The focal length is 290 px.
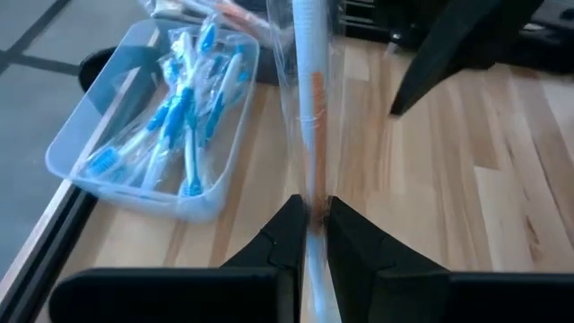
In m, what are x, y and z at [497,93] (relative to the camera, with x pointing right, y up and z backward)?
(0.303, 0.102, -0.418)

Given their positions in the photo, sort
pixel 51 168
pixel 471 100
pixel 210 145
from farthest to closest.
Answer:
pixel 471 100 → pixel 210 145 → pixel 51 168

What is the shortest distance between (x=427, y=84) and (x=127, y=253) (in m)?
0.28

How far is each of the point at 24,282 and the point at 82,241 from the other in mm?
48

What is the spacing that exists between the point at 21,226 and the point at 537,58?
1572mm

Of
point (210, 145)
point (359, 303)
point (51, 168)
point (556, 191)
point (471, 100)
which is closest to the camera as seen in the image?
point (359, 303)

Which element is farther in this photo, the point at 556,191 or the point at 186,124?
the point at 556,191

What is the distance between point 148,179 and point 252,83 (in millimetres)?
151

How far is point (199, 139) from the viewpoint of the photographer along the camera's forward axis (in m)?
0.29

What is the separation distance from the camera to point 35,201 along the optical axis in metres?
1.13

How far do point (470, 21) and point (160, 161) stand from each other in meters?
0.26

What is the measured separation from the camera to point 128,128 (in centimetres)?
27.2

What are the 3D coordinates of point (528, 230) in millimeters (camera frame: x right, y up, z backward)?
(263, -73, -315)

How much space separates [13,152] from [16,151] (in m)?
0.01

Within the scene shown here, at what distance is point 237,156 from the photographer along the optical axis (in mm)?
327

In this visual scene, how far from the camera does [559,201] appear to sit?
337mm

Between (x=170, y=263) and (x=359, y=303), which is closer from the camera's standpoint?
(x=359, y=303)

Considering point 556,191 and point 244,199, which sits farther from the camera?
point 556,191

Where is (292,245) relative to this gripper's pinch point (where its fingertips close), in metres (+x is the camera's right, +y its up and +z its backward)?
(-0.009, 0.000, 0.041)

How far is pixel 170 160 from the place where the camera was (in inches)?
10.88

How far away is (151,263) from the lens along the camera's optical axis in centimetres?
26.8

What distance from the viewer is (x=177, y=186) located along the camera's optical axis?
0.29 m

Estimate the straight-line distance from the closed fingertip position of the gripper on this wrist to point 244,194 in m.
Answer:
0.21

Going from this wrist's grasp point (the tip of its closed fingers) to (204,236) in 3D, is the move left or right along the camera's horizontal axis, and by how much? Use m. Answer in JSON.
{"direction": "left", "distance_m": 0.092}

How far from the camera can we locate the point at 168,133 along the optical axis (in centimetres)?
27.3

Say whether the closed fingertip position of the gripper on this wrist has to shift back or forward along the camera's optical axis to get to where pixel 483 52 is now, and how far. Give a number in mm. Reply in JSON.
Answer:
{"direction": "forward", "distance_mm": 21}

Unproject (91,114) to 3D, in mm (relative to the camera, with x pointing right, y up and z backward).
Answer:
(-183, 46, -267)
